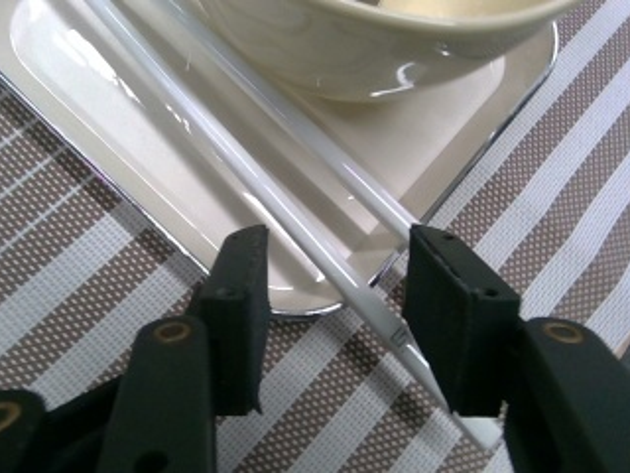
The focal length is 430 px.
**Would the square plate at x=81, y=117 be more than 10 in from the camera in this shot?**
No.

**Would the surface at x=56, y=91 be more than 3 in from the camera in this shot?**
Yes.

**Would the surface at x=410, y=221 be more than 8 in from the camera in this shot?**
No.

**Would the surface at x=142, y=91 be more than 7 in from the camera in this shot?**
No.

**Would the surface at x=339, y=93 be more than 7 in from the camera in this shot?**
No.

